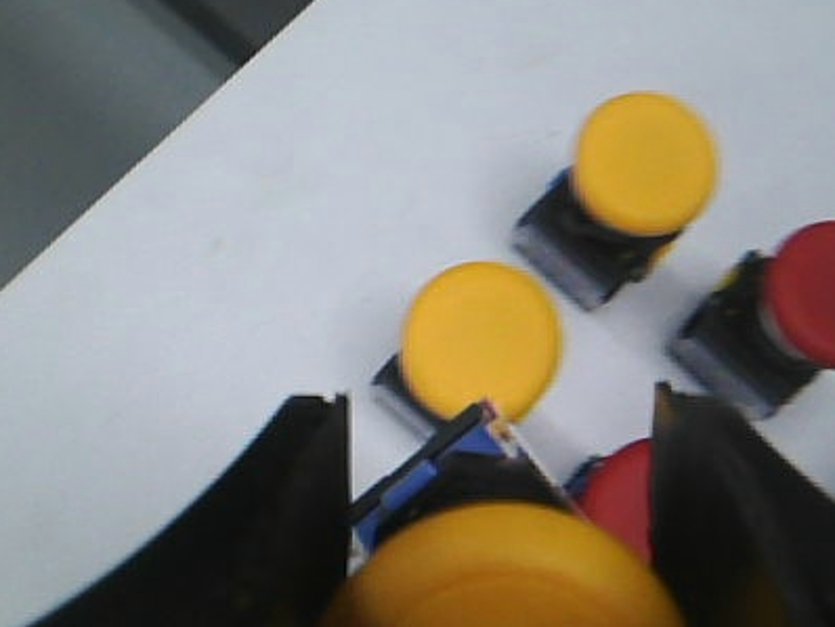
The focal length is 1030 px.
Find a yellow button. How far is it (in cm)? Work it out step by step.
Position in the image: (647, 158)
Edges: (578, 149), (715, 179)
Apparent size = sqrt((715 - 578)^2 + (179 - 149)^2) = 140 px
Real size ≈ 3.5 cm
Distance from the camera = focal length * real size / apparent size = 1030 * 3.5 / 140 = 25.8 cm
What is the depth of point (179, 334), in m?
0.298
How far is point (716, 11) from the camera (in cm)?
36.4
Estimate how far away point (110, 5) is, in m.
1.157
